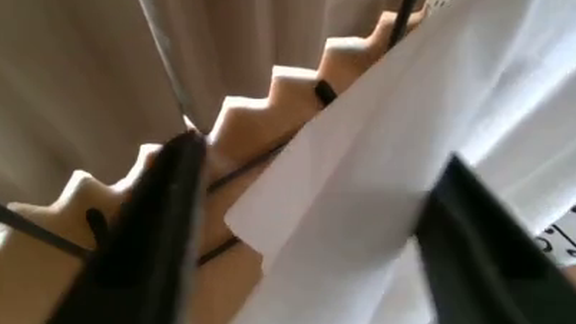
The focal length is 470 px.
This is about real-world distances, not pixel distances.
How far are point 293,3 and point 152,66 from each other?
1.288ft

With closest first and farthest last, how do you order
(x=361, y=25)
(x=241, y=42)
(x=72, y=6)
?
1. (x=72, y=6)
2. (x=241, y=42)
3. (x=361, y=25)

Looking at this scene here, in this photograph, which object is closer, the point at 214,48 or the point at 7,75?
the point at 7,75

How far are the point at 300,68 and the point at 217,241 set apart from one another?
587 millimetres

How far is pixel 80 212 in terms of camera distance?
129.9cm

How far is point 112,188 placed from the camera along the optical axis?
4.348 ft

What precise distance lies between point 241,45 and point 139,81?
0.905 feet

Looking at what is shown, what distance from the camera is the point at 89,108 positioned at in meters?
1.01

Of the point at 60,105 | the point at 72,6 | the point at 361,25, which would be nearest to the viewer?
the point at 72,6

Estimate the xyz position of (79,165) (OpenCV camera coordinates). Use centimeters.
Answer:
(-55.3, 0.9, 120.6)

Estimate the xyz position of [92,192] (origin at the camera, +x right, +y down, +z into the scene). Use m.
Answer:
(-0.568, 0.089, 1.321)

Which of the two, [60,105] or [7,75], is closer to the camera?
[7,75]

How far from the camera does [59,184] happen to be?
1259mm

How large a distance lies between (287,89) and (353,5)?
12.45 inches

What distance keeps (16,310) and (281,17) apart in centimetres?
105.5

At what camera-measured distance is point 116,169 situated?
4.182ft

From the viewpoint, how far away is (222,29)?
1.10 m

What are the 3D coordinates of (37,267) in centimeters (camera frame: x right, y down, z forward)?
(-69.6, 29.3, 125.5)

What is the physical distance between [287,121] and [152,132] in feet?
1.33

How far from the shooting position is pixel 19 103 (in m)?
0.88

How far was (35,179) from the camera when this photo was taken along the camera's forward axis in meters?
1.15

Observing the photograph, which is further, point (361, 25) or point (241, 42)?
point (361, 25)

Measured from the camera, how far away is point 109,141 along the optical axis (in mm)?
1157
